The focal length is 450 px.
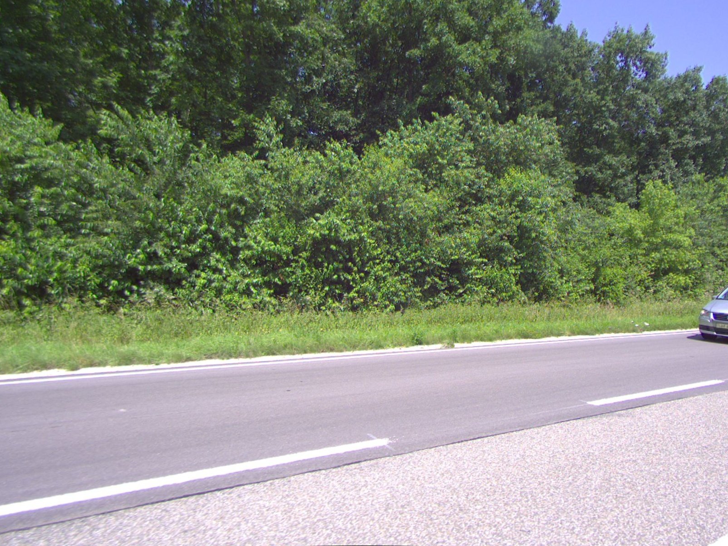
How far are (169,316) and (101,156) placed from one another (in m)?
5.03

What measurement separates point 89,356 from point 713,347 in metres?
12.5

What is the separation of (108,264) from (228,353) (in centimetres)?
451

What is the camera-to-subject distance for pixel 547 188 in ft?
64.7

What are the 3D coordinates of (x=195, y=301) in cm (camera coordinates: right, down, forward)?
(-420, 69, 1120)

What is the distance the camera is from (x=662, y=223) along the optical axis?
22.3 m

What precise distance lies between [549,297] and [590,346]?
7.86m

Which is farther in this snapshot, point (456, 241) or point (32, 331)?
point (456, 241)

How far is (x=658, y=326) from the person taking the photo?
1447 cm

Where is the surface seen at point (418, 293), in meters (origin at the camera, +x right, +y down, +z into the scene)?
(1.83, 0.66, 14.97)

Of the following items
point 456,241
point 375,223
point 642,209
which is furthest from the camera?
point 642,209

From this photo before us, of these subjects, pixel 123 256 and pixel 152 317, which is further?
pixel 123 256

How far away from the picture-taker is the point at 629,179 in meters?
35.1

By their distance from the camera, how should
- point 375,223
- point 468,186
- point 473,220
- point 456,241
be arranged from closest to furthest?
point 375,223, point 456,241, point 473,220, point 468,186

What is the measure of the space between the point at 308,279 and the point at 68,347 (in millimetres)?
6435

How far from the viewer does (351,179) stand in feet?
46.6

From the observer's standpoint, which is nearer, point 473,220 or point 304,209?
point 304,209

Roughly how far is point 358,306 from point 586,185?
106ft

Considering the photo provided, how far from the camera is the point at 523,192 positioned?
16799 millimetres

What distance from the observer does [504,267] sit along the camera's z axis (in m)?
16.6

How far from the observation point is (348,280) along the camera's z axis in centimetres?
1352

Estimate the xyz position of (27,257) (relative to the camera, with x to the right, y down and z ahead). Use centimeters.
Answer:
(-729, -32, 974)

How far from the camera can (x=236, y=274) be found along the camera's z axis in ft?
40.5
